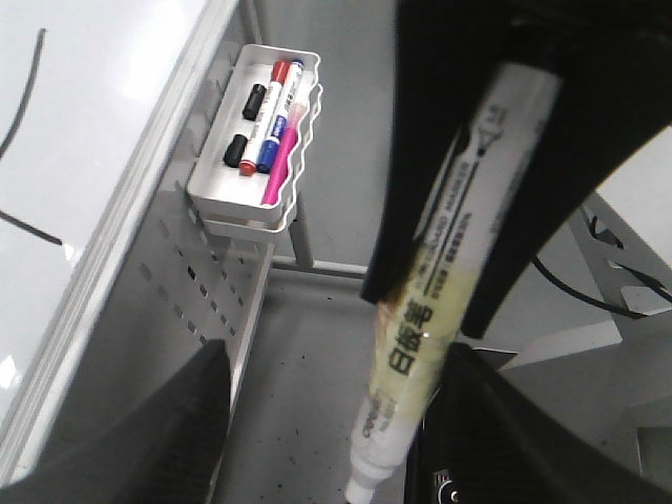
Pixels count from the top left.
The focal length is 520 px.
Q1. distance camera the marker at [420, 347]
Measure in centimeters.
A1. 13.2

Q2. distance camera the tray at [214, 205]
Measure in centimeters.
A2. 46.4

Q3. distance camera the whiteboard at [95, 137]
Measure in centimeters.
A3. 28.6

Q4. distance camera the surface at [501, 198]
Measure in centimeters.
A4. 12.0

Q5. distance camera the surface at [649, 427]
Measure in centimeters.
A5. 46.7

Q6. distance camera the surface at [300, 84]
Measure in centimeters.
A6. 55.0

